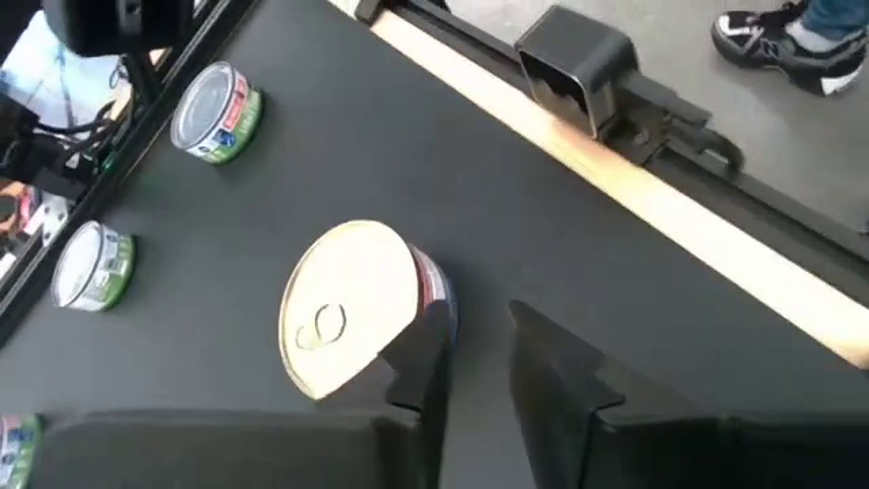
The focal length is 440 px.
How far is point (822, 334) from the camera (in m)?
0.15
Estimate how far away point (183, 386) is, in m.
0.32
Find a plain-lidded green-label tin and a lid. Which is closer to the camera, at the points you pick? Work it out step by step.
Plain-lidded green-label tin: at (219, 113), depth ≈ 35.9 cm
Lid: at (350, 294), depth ≈ 20.4 cm
Compare the depths: 20.4 < 35.9
Answer: lid
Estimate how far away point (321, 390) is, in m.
0.19
